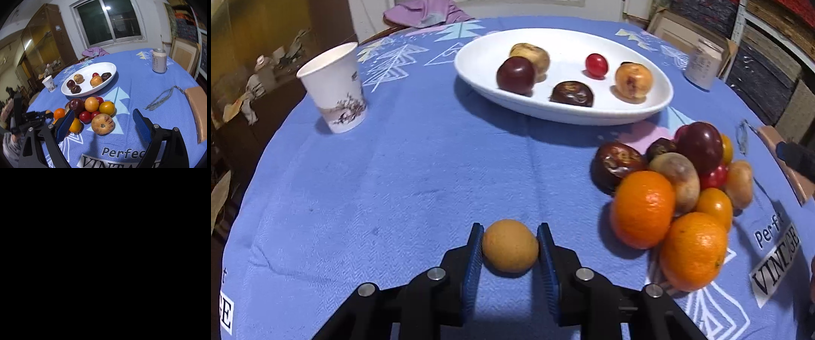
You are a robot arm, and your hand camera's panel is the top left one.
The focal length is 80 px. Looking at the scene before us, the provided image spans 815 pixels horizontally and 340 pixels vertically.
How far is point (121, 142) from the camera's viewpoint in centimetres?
12.8

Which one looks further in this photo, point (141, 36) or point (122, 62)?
point (141, 36)

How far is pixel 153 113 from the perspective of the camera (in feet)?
0.503

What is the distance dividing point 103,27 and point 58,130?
5.283ft

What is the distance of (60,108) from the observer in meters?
0.203

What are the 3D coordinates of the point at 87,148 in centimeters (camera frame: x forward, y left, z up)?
(13.4, 3.7, -13.0)

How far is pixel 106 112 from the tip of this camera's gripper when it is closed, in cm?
4.9

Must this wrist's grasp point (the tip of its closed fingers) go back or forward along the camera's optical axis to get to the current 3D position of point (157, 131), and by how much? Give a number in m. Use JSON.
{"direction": "back", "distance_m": 0.071}

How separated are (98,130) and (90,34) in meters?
1.657

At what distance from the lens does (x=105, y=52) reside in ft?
3.438

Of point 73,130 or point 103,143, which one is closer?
point 103,143

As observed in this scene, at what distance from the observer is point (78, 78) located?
33.6 centimetres

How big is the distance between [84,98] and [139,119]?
21.3cm

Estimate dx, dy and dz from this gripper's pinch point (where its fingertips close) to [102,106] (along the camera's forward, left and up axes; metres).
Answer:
(0.050, 0.005, -0.005)

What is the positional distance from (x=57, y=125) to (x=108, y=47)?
145.0 centimetres

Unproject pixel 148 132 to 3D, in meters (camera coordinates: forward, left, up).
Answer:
(0.063, -0.046, -0.045)

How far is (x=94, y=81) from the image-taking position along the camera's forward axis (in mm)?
262

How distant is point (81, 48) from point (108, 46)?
1.736 feet

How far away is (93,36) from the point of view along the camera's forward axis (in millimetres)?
1332

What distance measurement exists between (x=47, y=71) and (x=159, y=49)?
1.626 metres

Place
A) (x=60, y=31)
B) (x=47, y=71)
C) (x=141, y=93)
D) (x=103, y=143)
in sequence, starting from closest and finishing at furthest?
(x=103, y=143) < (x=141, y=93) < (x=60, y=31) < (x=47, y=71)

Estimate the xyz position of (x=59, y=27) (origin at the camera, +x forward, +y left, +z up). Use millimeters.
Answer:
(932, 785, 1061)

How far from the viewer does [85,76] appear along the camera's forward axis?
15.84 inches

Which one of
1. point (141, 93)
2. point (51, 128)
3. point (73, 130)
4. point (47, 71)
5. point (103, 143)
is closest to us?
point (51, 128)

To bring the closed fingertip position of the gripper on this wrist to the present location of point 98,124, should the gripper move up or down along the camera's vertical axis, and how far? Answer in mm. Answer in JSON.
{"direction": "down", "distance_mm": 35}

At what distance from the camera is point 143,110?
0.559ft

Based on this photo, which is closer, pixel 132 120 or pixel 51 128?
pixel 51 128
